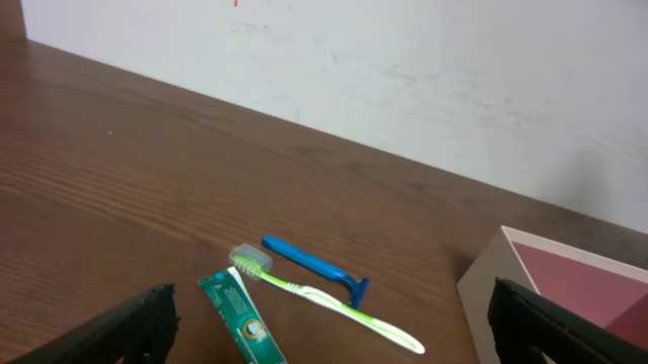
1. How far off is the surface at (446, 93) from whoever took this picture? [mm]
Looks like 563 millimetres.
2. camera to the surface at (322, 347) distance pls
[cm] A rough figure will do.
Somewhere near 26 centimetres.
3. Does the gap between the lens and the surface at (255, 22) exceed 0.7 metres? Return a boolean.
False
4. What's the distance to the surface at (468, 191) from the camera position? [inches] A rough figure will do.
I'd estimate 23 inches.
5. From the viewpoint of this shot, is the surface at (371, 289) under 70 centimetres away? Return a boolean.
True
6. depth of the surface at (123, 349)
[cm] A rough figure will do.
It's about 7 centimetres away.
